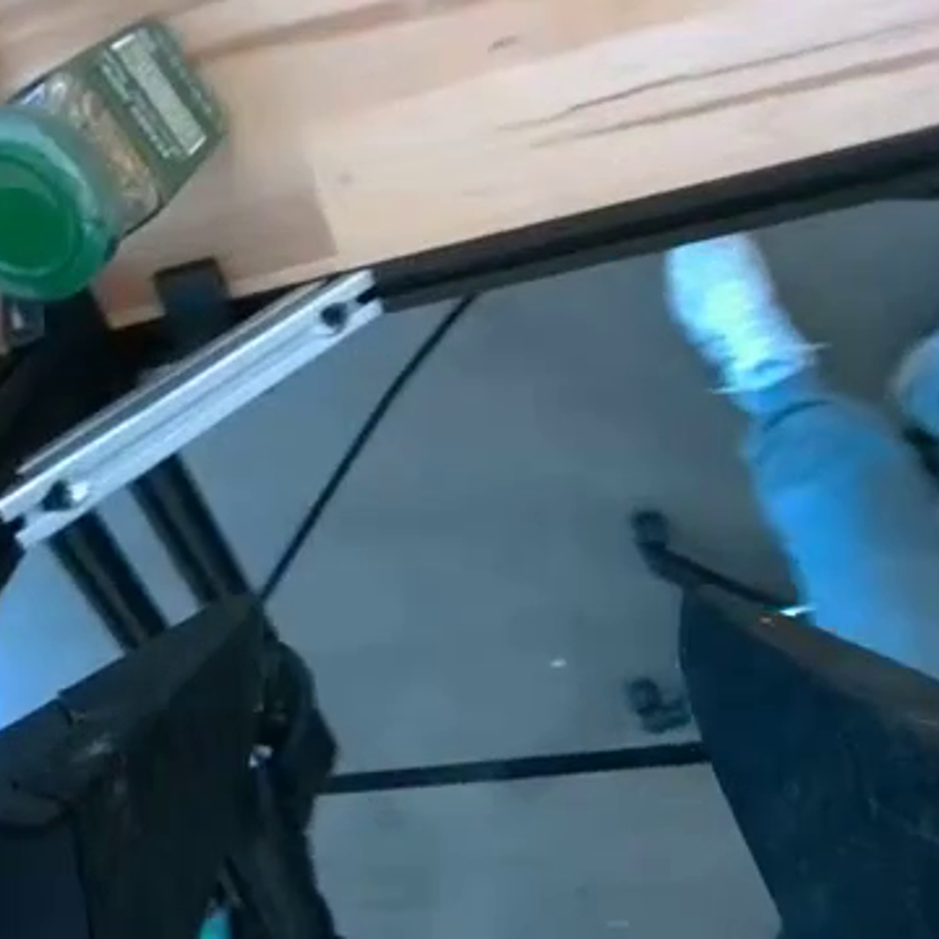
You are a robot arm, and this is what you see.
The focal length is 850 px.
The Euclidean distance from the gripper fingertips to the green-lidded jar @ (56, 170) is 16.6 cm.
